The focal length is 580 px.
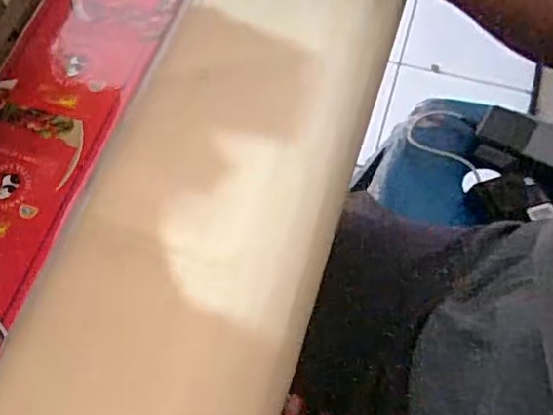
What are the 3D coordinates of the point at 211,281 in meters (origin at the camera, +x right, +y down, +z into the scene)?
(-0.040, 0.045, 0.354)

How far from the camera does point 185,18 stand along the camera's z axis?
0.44 m

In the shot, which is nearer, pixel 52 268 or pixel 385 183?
pixel 52 268

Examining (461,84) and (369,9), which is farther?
(461,84)

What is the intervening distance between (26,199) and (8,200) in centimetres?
1.3

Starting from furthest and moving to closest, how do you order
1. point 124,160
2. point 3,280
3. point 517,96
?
point 517,96 → point 124,160 → point 3,280

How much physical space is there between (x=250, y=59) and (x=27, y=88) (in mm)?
163

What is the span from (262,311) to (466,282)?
0.672 feet

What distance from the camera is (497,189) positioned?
2.639 feet

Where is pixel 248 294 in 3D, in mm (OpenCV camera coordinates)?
(-18, 53, 356)

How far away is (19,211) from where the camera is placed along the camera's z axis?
354mm

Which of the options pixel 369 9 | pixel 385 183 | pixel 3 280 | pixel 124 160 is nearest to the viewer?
pixel 3 280

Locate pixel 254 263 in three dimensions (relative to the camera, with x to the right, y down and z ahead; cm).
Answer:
(-1.5, 3.5, 36.6)

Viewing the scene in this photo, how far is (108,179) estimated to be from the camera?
377 mm

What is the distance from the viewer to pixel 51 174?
0.38 meters

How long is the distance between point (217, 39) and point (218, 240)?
0.16 m

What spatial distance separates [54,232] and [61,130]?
7.7 centimetres

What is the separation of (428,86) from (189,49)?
1200mm

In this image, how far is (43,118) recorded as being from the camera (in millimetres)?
388

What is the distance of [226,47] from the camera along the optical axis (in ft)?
1.44

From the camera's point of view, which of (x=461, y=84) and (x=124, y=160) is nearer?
(x=124, y=160)

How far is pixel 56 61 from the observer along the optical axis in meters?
0.41

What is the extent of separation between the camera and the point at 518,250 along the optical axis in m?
0.49
